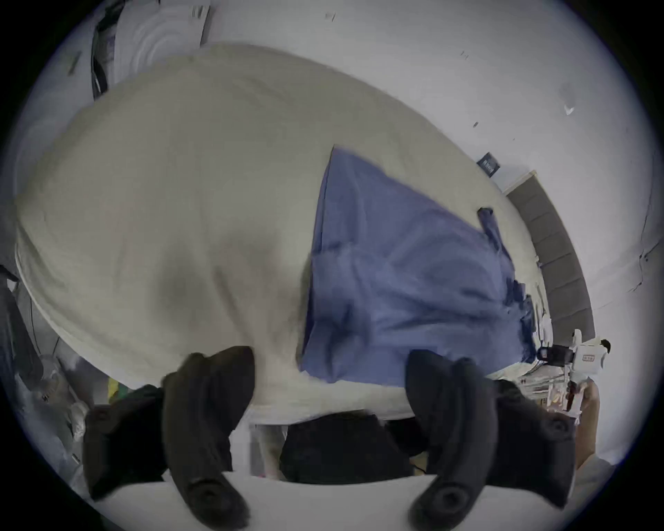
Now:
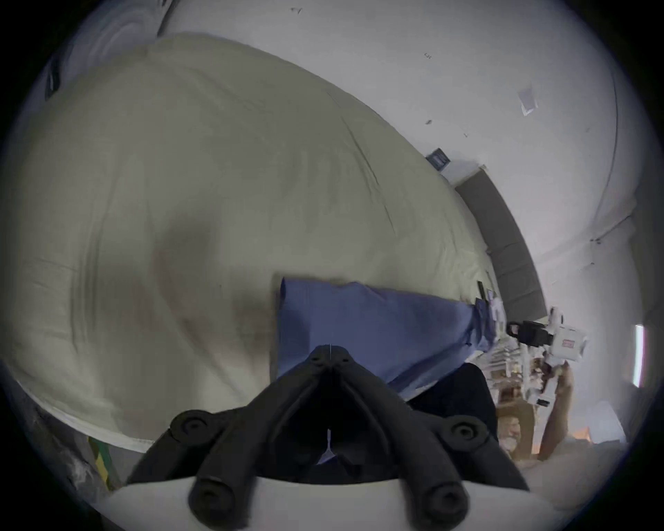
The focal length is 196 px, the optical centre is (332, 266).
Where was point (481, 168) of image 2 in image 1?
[532, 174]
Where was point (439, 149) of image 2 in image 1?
[489, 154]
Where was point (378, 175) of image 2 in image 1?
[419, 173]
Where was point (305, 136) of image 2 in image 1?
[345, 136]
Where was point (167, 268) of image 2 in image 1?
[210, 231]
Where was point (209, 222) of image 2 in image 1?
[251, 199]
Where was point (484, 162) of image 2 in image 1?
[534, 167]
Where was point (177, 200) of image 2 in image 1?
[226, 182]
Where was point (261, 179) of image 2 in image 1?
[301, 169]
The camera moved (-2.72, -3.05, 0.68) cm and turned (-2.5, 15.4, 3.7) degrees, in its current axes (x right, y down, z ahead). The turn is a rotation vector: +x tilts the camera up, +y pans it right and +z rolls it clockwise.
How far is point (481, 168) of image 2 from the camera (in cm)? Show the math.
In image 1: (532, 174)
Lens distortion: too large to triangulate
Estimated depth ~ 109.4 cm
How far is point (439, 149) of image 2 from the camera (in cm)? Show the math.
In image 1: (489, 154)
Lens distortion: too large to triangulate
Estimated depth ~ 107.4 cm
